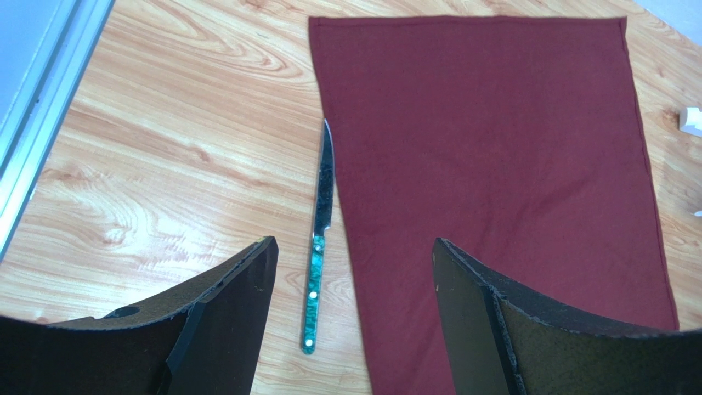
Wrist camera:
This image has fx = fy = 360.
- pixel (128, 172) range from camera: 31.4 centimeters.
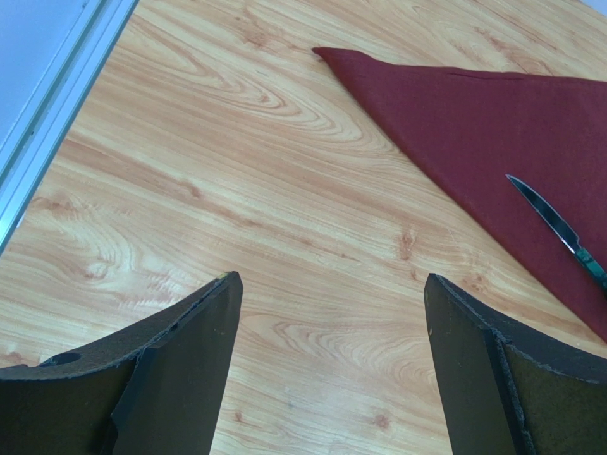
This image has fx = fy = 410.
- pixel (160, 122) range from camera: 38.0 centimeters.
